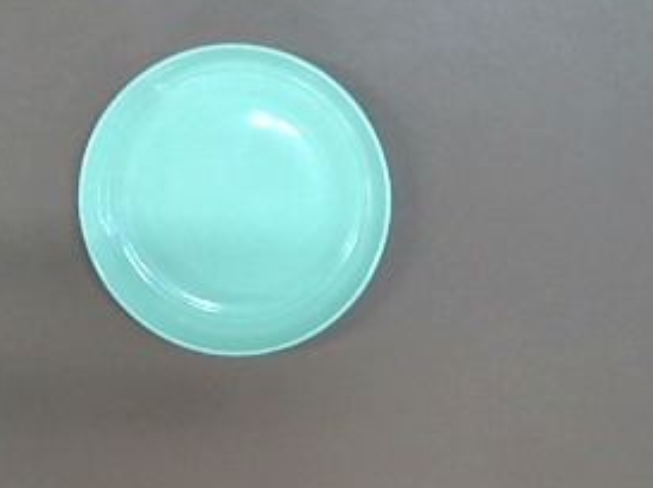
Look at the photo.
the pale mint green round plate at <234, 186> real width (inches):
8
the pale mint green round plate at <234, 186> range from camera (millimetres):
604
